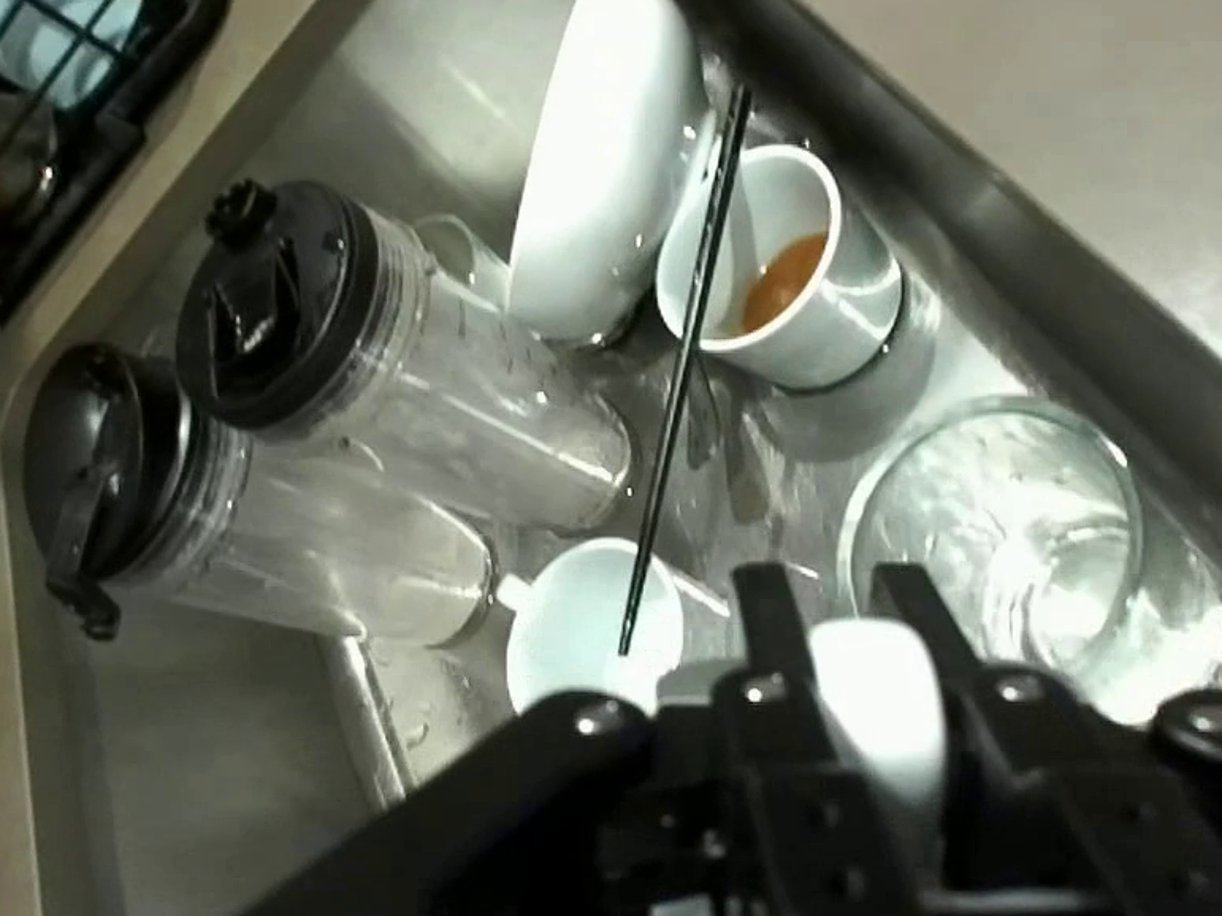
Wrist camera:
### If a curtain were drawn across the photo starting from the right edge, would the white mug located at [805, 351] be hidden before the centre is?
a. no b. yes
b

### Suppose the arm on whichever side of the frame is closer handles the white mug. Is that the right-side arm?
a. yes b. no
a

